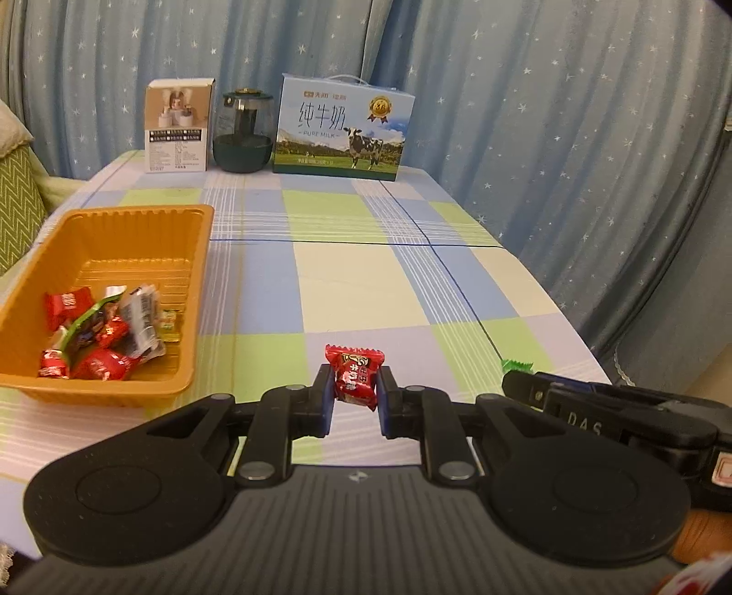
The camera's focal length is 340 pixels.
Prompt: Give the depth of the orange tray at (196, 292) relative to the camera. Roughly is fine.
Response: Roughly 27 cm.

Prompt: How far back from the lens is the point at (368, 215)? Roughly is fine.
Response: 58 cm.

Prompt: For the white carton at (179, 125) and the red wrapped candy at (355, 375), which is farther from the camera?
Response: Probably the white carton.

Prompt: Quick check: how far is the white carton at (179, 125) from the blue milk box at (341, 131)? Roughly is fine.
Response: Close to 33 cm.

